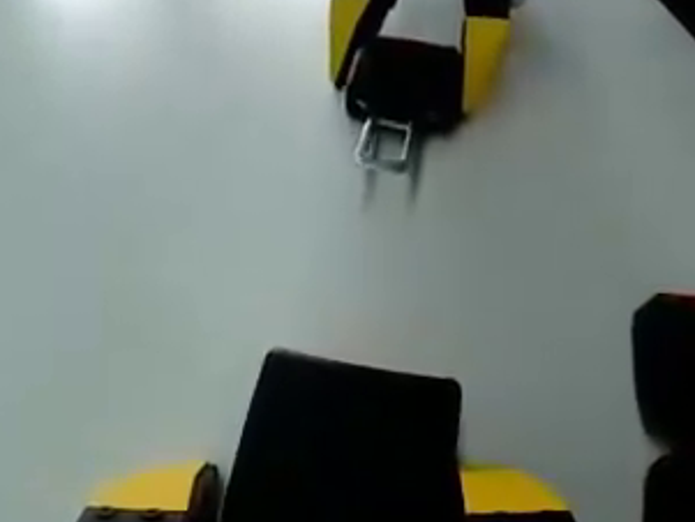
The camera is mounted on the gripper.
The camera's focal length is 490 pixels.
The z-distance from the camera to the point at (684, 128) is 23.3 centimetres.
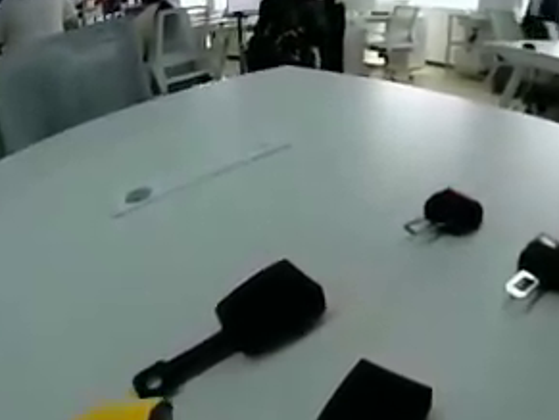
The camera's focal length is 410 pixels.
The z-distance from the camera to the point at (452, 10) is 400.0 centimetres.
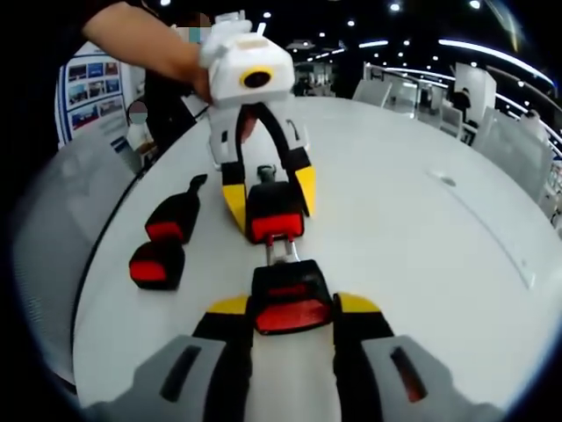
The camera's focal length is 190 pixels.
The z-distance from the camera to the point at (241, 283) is 14.0 centimetres.
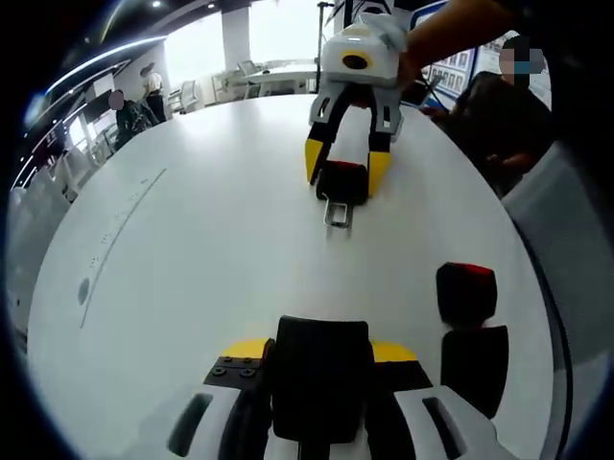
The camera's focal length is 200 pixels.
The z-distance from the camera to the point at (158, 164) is 29.2 centimetres.
